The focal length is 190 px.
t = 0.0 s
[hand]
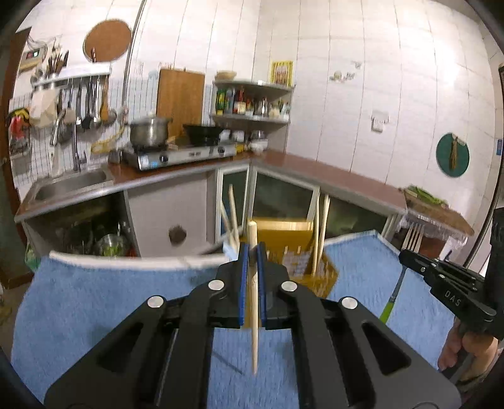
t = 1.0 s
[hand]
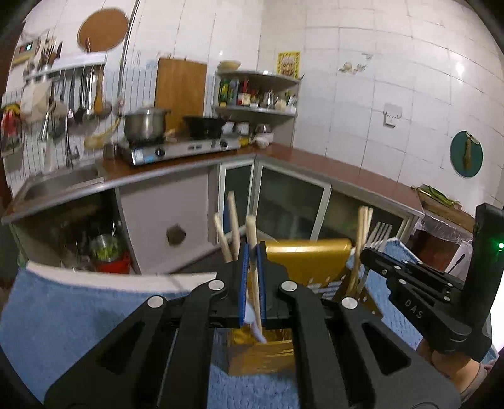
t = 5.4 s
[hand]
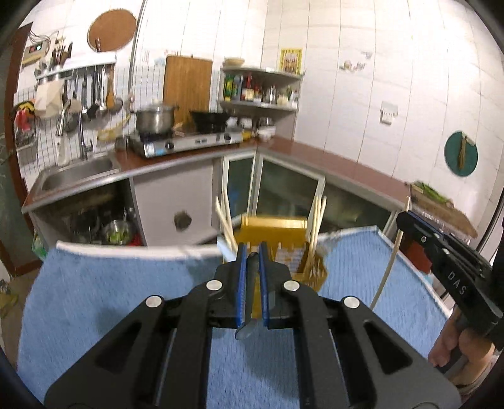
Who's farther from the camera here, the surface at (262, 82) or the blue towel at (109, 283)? Looks like the surface at (262, 82).
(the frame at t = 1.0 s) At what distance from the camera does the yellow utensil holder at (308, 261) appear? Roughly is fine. 18 cm or so.
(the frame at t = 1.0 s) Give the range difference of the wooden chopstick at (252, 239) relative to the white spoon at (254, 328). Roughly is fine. Close to -3 cm.
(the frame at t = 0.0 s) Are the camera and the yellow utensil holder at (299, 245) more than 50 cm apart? No
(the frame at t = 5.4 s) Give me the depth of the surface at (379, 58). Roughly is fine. Somewhere near 98 cm.
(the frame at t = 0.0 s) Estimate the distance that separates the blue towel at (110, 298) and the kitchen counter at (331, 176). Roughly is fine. Straight line: 131 cm.
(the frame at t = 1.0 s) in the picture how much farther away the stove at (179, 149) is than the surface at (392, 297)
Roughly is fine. 82 cm, approximately.
